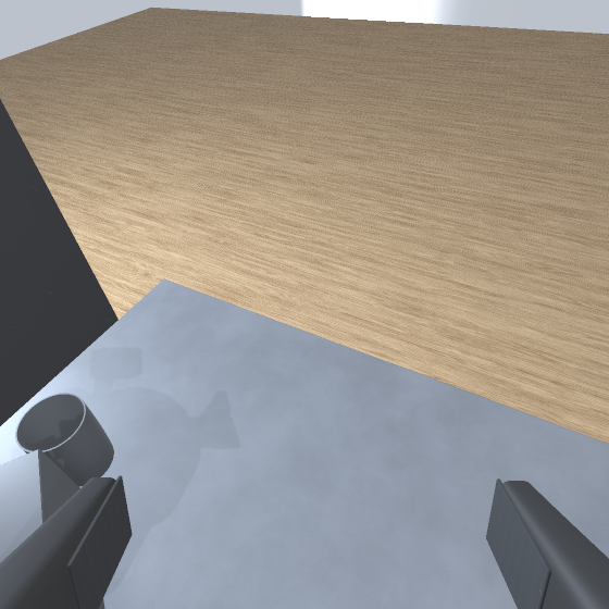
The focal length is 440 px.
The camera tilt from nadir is 45 deg.
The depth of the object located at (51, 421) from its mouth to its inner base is 6.6 centimetres.
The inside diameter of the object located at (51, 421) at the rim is 5.1 centimetres.
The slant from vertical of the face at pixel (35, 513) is 90 deg.
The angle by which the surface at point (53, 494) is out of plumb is 0 deg.
